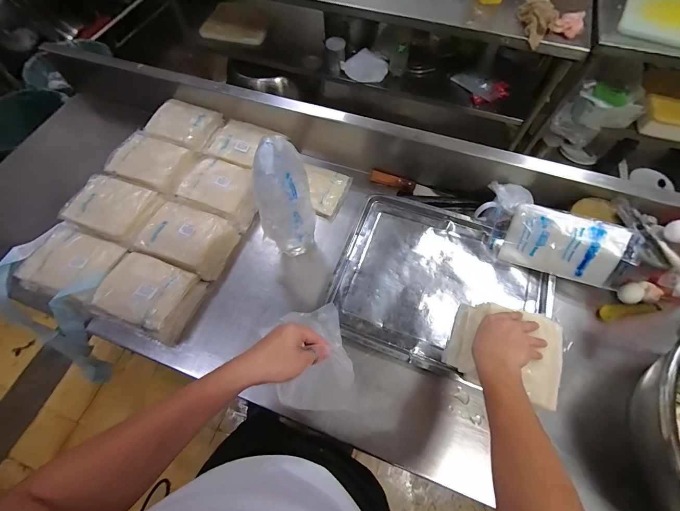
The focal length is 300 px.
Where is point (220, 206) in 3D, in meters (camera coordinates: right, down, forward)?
(-0.307, -0.126, 0.761)

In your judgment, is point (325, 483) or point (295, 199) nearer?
point (325, 483)

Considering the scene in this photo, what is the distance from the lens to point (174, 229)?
72.2cm

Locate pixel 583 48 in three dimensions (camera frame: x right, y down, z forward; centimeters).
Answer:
(96.9, -82.2, 117.8)

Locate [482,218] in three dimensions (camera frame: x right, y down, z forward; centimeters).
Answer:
(37.8, -9.7, 78.6)

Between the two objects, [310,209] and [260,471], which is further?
[310,209]

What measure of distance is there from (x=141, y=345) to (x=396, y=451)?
1.979ft

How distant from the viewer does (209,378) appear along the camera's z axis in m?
0.384

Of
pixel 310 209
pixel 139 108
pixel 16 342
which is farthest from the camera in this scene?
pixel 16 342

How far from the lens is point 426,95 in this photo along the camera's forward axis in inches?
75.28

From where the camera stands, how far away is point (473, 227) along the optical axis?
2.502 feet

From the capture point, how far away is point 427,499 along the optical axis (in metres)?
1.255

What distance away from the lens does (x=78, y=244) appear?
2.361 ft

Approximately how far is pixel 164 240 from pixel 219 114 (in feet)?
1.422

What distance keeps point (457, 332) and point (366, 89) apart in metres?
2.150

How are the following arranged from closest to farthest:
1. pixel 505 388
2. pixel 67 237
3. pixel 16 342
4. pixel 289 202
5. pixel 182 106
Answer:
1. pixel 505 388
2. pixel 289 202
3. pixel 67 237
4. pixel 182 106
5. pixel 16 342

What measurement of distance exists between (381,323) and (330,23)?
2.025m

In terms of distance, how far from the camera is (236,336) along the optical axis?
679 mm

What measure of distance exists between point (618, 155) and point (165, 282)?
2.350 meters

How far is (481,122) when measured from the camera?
2.017 meters

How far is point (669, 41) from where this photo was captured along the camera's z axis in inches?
45.58

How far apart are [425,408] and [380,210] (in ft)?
1.602

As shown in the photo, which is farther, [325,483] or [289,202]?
[289,202]
